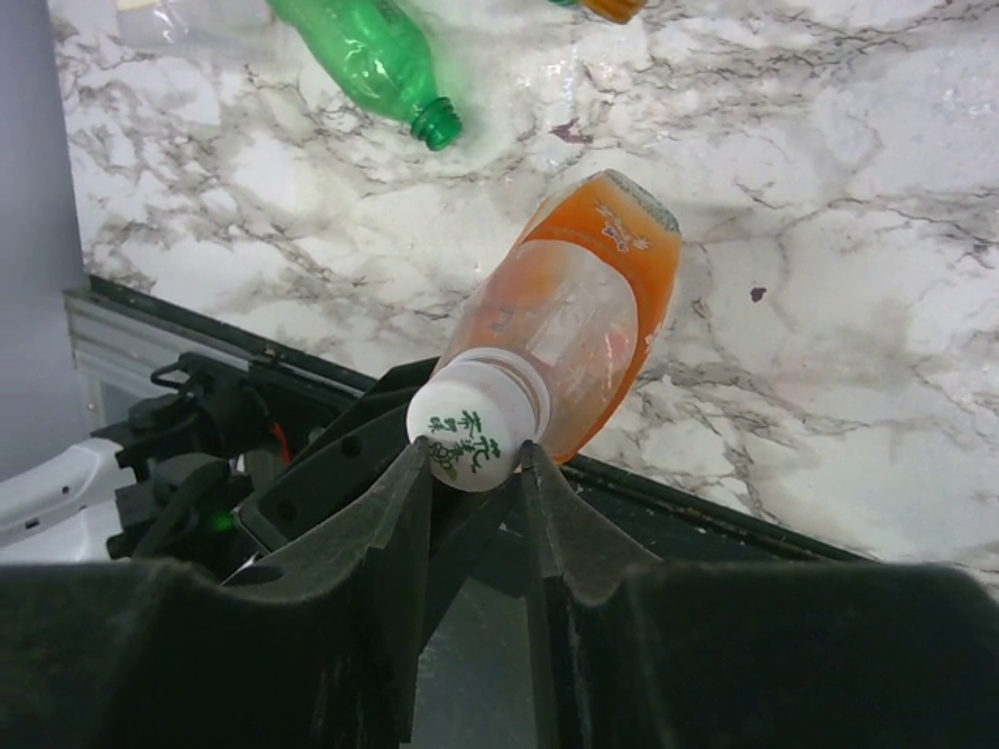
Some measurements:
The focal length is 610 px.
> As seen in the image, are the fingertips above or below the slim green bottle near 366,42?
below
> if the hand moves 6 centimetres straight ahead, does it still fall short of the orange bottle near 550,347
no
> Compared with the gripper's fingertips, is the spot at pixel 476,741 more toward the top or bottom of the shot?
bottom
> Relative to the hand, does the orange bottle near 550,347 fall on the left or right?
right
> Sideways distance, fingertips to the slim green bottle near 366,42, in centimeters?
left: 7.4
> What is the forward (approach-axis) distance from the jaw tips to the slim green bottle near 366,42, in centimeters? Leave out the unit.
30.1
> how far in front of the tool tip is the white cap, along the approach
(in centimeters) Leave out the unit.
0.7
